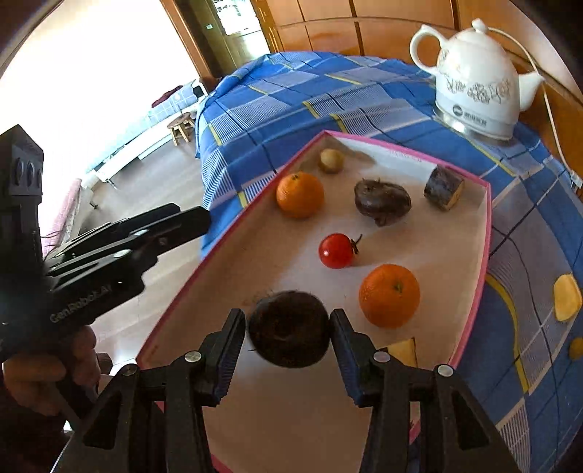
Out of the cloth @ (276, 102) and the dark brown round fruit @ (288, 327), the one further from the camera is the cloth.
Width-wise, the dark brown round fruit @ (288, 327) comes in at 1.6 inches.
From the viewpoint of this photo, the red fruit @ (337, 250) is 6.0 inches away.
